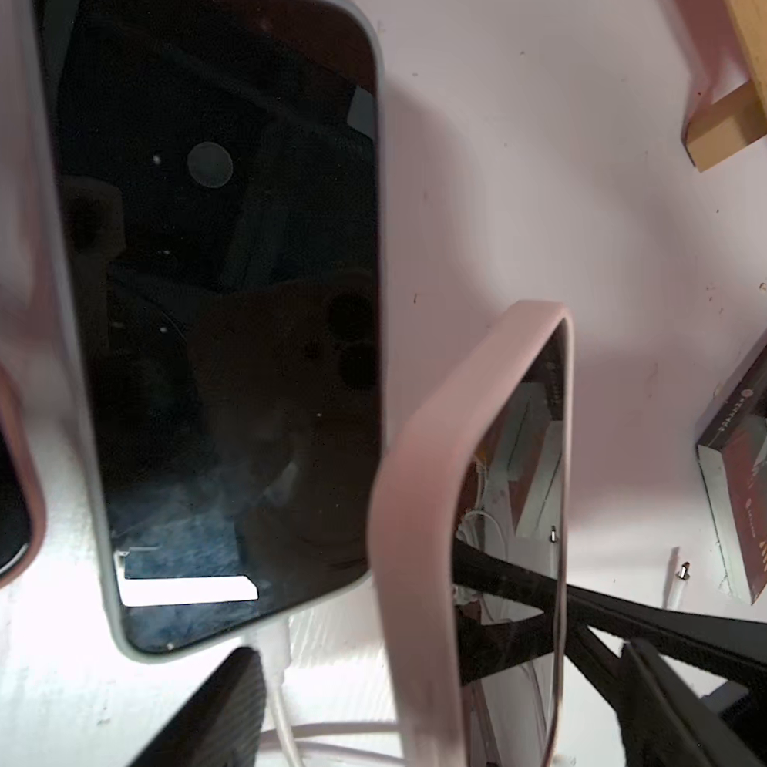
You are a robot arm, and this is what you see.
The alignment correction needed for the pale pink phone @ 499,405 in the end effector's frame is 0.009 meters right and 0.047 meters up.
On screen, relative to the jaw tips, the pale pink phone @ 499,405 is higher.
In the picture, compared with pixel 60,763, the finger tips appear higher.
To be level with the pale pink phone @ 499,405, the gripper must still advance 0.009 meters.
